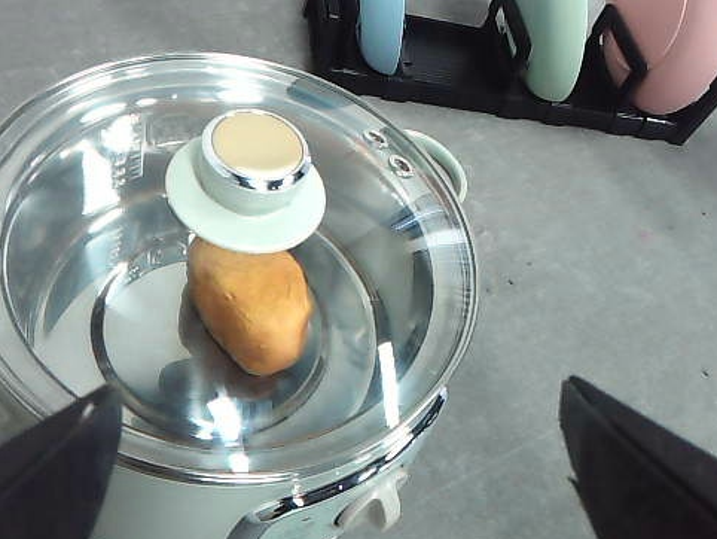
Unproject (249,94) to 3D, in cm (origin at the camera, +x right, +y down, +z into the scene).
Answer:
(-6.5, -10.3, 39.4)

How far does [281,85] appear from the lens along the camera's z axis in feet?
1.289

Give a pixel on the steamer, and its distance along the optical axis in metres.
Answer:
(153, 475), 0.252 metres

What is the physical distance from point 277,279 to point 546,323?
264mm

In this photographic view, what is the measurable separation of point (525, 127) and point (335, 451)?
481 mm

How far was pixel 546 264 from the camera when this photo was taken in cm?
56.9

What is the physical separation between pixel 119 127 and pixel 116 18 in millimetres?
287

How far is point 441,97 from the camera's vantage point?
645 mm

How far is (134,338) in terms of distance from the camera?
0.390 metres

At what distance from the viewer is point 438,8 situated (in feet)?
2.472

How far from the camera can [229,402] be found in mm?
388

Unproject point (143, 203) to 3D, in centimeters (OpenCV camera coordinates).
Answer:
(-13.1, -4.0, 40.9)

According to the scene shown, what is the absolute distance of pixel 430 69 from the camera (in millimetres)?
666

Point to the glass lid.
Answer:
(302,252)

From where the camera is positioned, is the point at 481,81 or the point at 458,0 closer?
the point at 481,81

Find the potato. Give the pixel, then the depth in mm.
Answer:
(250, 303), 346 mm

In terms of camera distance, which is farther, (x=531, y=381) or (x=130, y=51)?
(x=130, y=51)

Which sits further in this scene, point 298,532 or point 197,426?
point 197,426

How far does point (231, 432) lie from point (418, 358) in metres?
0.122

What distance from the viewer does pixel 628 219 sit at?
2.074 feet
